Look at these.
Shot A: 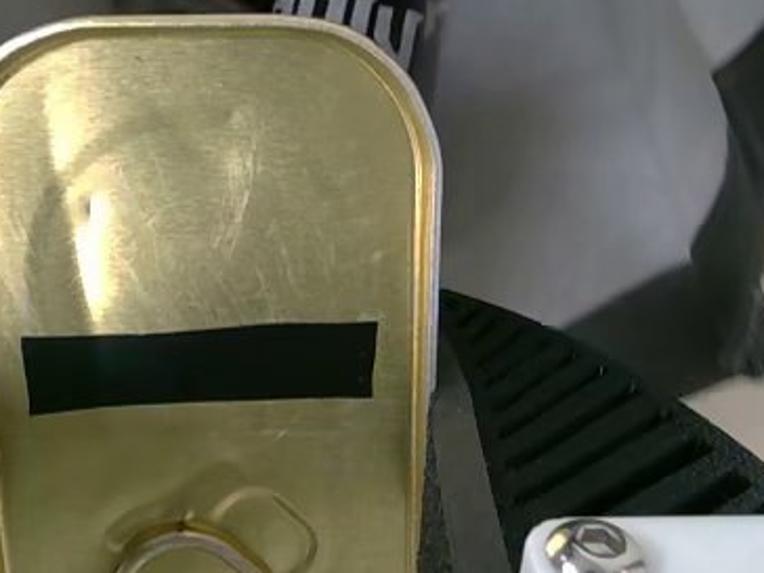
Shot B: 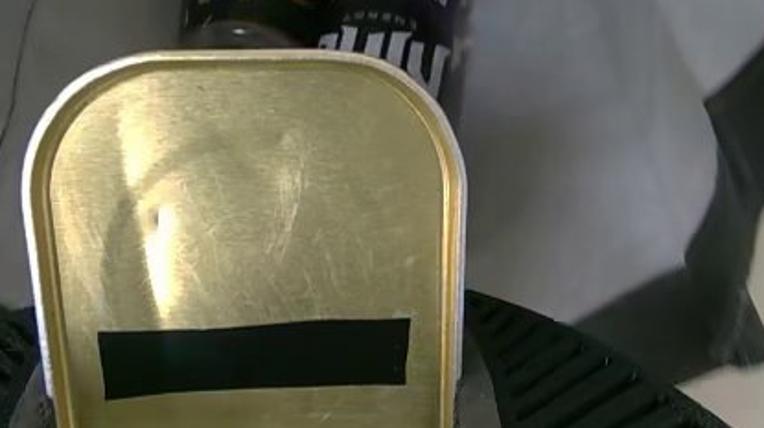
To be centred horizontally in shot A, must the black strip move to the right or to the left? right
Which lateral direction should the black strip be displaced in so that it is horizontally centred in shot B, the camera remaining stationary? right
